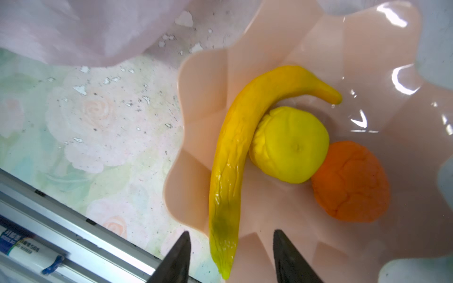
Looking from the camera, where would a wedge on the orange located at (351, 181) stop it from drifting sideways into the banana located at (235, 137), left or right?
left
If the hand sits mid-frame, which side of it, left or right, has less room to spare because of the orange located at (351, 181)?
right
